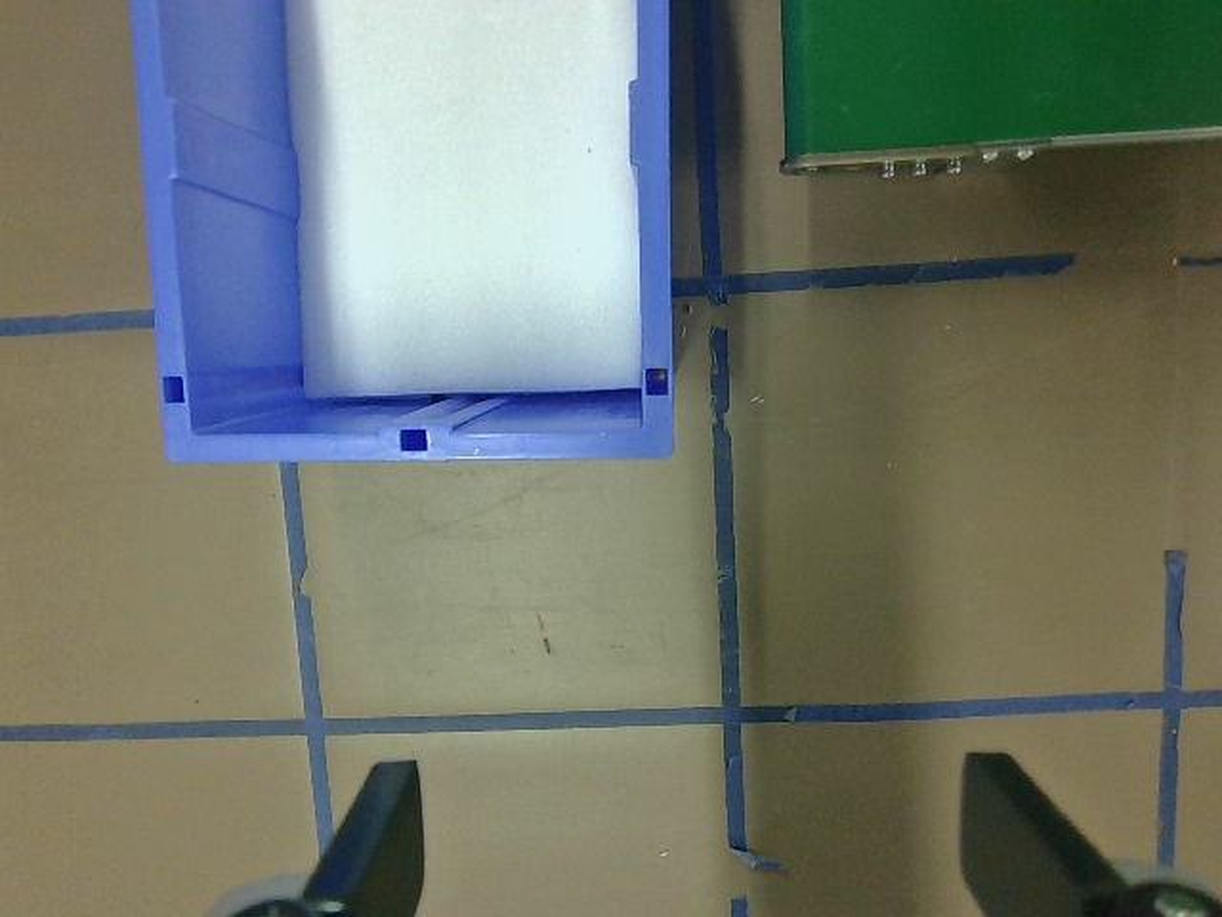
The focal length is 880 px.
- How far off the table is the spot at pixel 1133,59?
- about 0.066 meters
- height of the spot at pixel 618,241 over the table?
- about 0.032 meters
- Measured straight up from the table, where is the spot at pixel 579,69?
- about 0.031 meters
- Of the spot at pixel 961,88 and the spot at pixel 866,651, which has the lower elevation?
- the spot at pixel 866,651
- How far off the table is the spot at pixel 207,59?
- about 0.104 meters
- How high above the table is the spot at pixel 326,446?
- about 0.143 meters
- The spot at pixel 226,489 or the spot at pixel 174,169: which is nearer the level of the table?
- the spot at pixel 226,489
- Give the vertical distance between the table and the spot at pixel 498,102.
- about 0.031 meters
